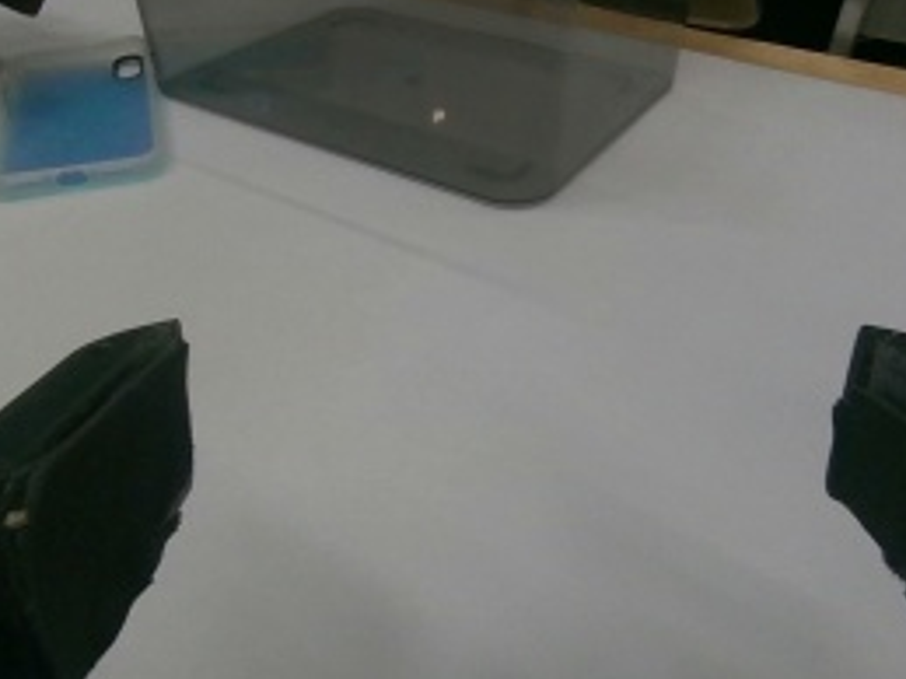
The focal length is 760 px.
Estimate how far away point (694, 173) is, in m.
0.32
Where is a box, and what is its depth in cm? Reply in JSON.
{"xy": [365, 26], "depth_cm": 28.5}
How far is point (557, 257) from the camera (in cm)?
27.2
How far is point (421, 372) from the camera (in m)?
0.23
